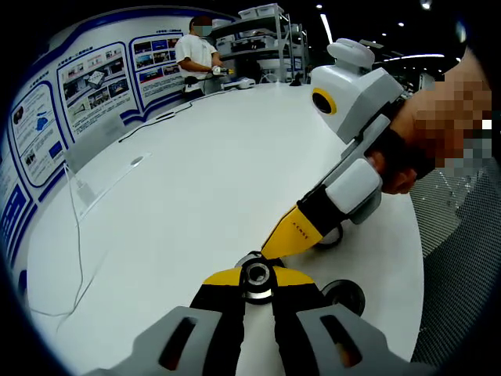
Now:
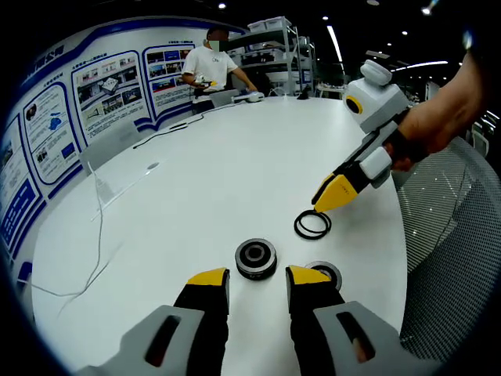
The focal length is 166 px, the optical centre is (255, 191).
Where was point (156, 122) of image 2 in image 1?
[144, 113]
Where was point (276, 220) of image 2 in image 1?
hidden
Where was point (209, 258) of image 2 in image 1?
[201, 276]
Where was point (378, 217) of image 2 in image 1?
[391, 218]
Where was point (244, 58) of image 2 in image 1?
[234, 45]
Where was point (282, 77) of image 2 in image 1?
[274, 64]
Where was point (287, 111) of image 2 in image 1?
[279, 100]
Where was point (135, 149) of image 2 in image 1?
[120, 142]
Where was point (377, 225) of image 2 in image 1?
[391, 228]
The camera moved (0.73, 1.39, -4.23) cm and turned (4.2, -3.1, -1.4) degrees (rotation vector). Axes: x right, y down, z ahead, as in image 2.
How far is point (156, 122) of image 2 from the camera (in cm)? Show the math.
Same point in image 1: (144, 113)
Lens distortion: too large to triangulate
Depth ~ 189.1 cm
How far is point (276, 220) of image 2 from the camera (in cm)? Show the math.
Same point in image 1: hidden, so can't triangulate
Depth ~ 22.0 cm
